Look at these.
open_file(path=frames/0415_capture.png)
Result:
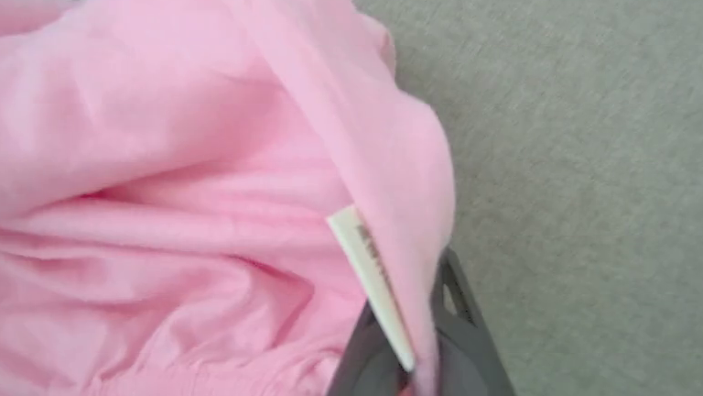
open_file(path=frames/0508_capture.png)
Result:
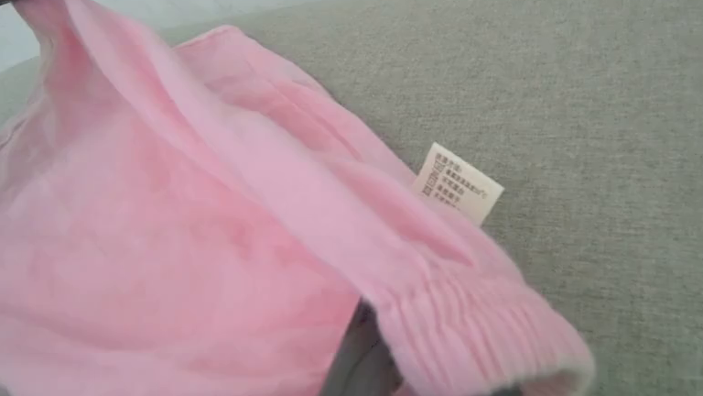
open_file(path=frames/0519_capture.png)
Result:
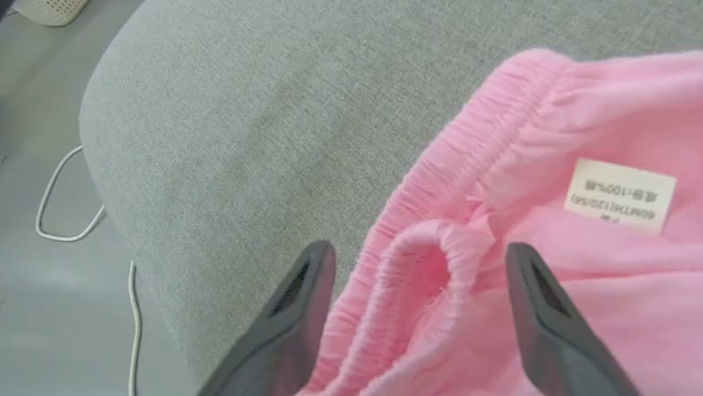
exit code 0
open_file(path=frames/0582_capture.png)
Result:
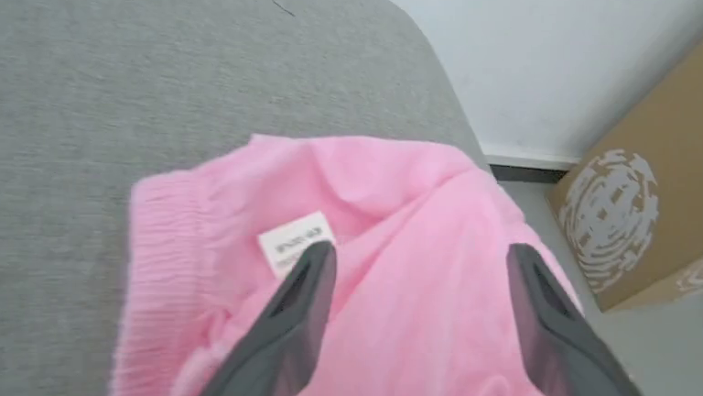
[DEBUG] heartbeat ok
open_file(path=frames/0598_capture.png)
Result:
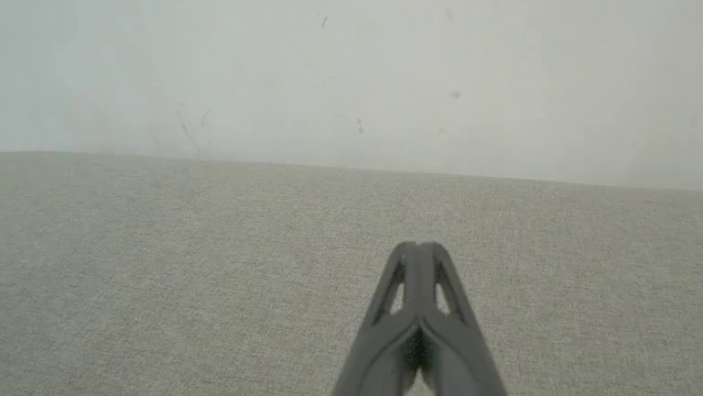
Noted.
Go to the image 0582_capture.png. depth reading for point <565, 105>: 28.4 inches.
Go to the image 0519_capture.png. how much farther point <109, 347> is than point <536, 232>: 29.4 inches.
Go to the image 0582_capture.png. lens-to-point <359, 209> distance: 8.3 inches.
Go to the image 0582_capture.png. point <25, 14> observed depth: 9.2 inches.
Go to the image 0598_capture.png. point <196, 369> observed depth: 10.1 inches.
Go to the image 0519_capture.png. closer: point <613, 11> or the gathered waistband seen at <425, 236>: The gathered waistband seen at <425, 236>.
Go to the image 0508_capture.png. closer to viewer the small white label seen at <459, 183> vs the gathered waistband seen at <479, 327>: The gathered waistband.
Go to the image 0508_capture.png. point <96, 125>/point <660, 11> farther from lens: Point <96, 125>.
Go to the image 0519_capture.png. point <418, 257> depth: 4.9 inches.
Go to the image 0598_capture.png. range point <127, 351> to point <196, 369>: 1.9 inches.
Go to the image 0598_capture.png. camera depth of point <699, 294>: 10.2 inches.
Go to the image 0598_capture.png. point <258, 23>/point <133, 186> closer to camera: Point <133, 186>.
